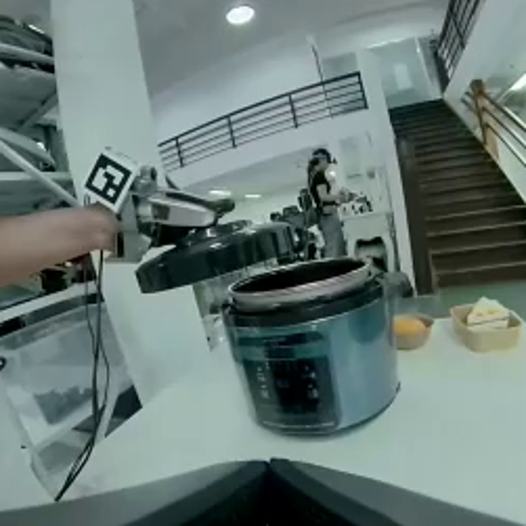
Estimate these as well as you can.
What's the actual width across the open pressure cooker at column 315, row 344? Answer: Something like 8.3 inches.
